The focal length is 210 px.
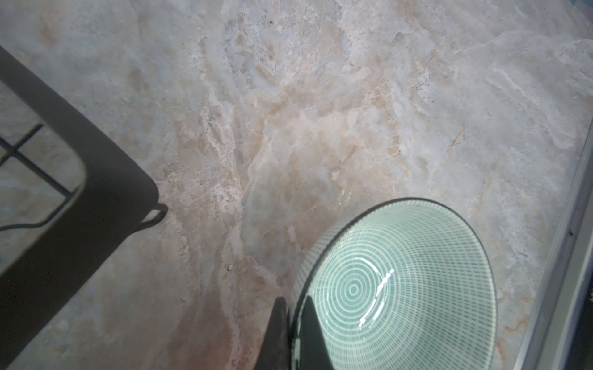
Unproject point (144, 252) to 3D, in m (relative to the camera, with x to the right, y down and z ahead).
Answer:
(-0.094, 0.038, 0.133)

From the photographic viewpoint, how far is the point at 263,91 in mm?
161

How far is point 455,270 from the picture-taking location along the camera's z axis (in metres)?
0.117

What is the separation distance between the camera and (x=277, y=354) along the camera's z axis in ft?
0.207

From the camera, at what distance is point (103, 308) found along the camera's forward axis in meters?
0.126

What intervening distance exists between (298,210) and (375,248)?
0.058 meters

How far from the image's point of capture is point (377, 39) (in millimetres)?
187

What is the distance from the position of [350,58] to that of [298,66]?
0.048m

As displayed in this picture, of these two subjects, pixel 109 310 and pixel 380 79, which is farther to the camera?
pixel 380 79

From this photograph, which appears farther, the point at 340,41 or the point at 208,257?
the point at 340,41

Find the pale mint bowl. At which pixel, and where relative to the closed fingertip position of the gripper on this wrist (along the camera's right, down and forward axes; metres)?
(385, 288), offset (0.064, 0.012, 0.046)

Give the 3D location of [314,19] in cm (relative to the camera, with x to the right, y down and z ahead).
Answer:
(2.0, -13.6, 17.8)

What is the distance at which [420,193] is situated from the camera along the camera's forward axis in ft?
0.571

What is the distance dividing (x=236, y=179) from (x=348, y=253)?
0.091 metres

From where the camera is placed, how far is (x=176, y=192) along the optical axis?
141mm

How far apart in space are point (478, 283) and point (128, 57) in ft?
0.843

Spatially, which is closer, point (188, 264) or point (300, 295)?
point (300, 295)

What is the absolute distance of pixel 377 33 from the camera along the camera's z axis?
0.188m
